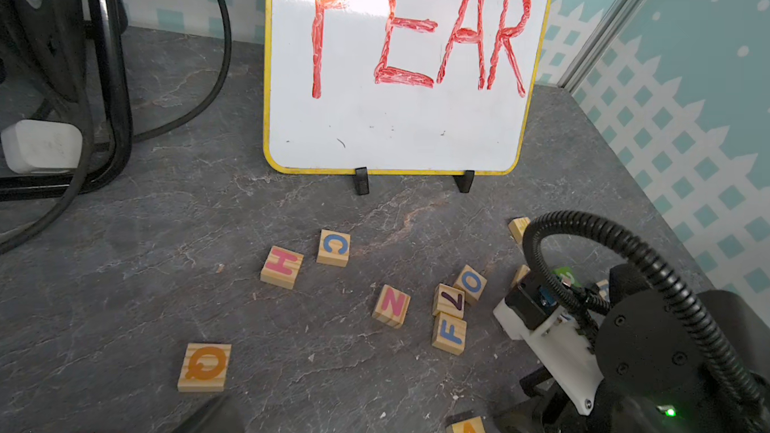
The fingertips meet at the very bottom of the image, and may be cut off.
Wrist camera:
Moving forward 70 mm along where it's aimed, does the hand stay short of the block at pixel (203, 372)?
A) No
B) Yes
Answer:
B) Yes
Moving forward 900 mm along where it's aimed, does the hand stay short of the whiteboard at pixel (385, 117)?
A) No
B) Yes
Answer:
A) No
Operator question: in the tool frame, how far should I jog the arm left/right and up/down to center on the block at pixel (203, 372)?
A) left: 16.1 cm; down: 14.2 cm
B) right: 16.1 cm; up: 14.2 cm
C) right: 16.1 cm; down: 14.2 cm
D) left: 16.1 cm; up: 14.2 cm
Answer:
A) left: 16.1 cm; down: 14.2 cm
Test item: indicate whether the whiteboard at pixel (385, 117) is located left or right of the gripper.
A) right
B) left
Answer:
B) left
